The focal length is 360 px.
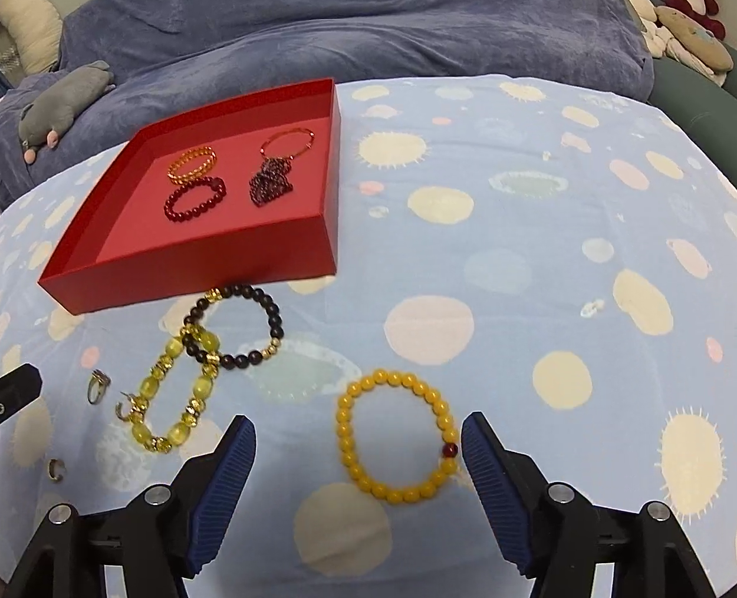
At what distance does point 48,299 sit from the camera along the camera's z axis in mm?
260

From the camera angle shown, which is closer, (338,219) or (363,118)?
(338,219)

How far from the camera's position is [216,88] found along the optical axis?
75.4cm

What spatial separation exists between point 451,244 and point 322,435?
0.14 meters

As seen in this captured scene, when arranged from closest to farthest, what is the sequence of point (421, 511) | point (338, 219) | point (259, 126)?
1. point (421, 511)
2. point (338, 219)
3. point (259, 126)

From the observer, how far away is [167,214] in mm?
292

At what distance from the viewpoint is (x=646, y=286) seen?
0.20 meters

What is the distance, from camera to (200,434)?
174 mm

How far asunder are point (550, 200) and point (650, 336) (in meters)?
0.13

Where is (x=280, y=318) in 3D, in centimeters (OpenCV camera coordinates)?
(-5.2, 1.1, 21.1)

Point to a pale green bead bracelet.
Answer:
(174, 391)

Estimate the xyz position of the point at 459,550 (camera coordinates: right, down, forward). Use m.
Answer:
(0.041, 0.110, 0.129)

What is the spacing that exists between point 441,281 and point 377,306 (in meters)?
0.04

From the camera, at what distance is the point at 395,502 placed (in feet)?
0.48

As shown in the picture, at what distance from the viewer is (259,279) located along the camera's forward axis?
226 millimetres

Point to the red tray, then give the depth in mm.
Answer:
(191,282), 222 mm

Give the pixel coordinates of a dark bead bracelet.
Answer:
[236, 326]

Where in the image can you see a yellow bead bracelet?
[396, 436]

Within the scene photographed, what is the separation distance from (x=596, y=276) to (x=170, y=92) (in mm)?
1032

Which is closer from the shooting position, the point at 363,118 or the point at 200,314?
the point at 200,314

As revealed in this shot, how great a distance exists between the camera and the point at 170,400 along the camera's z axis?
18.7 cm
